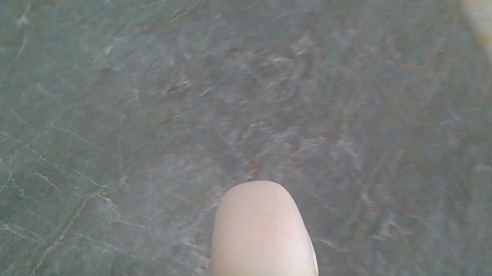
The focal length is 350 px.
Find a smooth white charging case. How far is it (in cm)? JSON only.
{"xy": [257, 254], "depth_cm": 6.5}
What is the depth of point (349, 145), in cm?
26.7
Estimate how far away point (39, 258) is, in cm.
14.3
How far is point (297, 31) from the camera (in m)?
0.272
